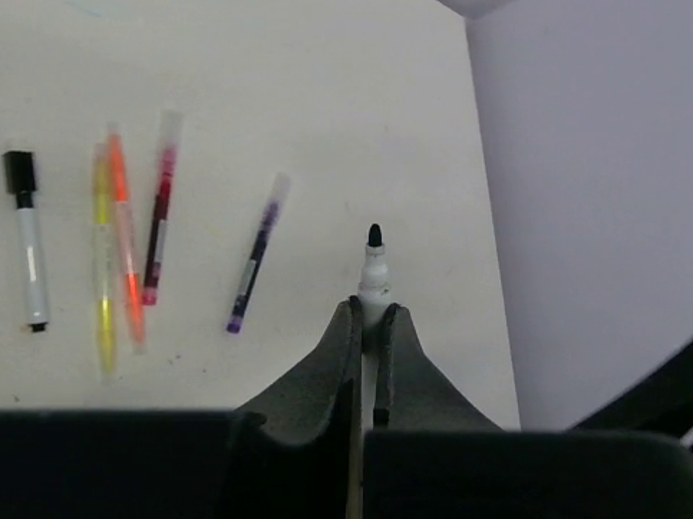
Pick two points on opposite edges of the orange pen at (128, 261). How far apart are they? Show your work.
Real size: about 15.0 cm
Edge pixels: (111, 123), (139, 345)
Size in pixels = sqrt((139 - 111)^2 + (345 - 123)^2) = 224 px
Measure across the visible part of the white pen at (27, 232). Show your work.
Real size: about 10.4 cm
Edge pixels: (17, 151), (40, 330)
Size in pixels = sqrt((40 - 17)^2 + (330 - 151)^2) = 180 px
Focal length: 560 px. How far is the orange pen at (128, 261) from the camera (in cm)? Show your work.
Depth = focal length * real size / size in pixels = 560 * 15.0 / 224 = 37.5 cm
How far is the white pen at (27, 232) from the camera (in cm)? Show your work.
Depth = focal length * real size / size in pixels = 560 * 10.4 / 180 = 32.4 cm
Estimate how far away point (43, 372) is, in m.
0.32
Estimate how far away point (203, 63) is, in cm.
44.0
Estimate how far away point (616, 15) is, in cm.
71.3
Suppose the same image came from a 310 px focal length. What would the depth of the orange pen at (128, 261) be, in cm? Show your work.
Depth = focal length * real size / size in pixels = 310 * 15.0 / 224 = 20.8 cm
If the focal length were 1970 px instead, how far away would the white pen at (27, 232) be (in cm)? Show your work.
Depth = focal length * real size / size in pixels = 1970 * 10.4 / 180 = 113.8 cm
